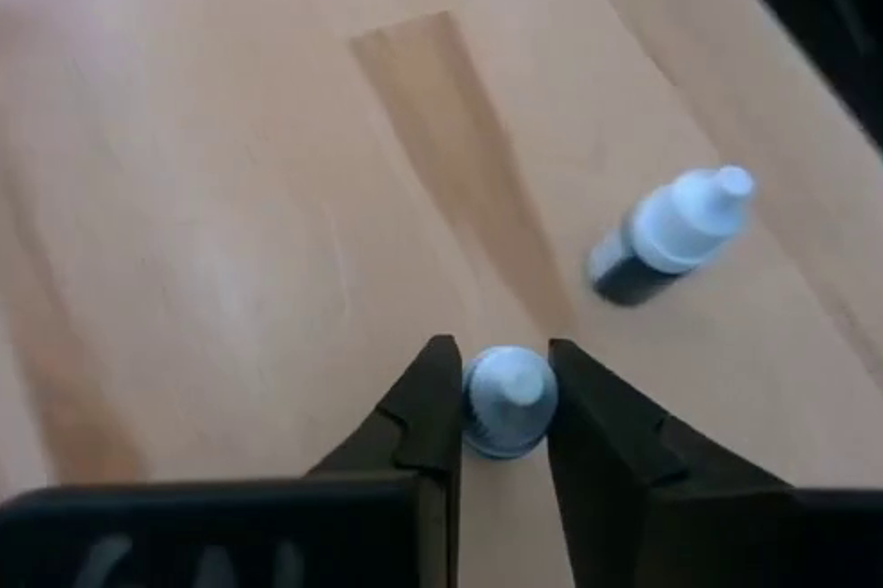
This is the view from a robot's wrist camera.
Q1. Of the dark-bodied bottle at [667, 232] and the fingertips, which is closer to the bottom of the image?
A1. the fingertips

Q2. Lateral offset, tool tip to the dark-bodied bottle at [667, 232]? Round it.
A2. right by 1 in

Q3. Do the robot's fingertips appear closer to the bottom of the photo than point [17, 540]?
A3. no

